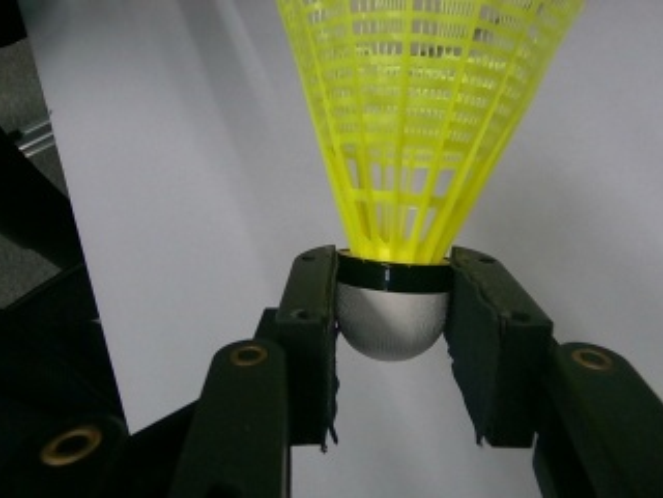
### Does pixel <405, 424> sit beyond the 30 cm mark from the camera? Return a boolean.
false

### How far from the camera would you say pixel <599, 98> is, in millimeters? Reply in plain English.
The depth of pixel <599, 98> is 192 mm.

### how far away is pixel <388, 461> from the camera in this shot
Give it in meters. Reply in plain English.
From the lens, pixel <388, 461> is about 0.17 m away.

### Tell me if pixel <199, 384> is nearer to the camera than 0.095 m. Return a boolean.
false

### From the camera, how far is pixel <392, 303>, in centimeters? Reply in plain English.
From the viewpoint of this photo, pixel <392, 303> is 8 cm away.

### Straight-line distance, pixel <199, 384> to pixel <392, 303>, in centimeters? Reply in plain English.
As the crow flies, pixel <199, 384> to pixel <392, 303> is 14 cm.

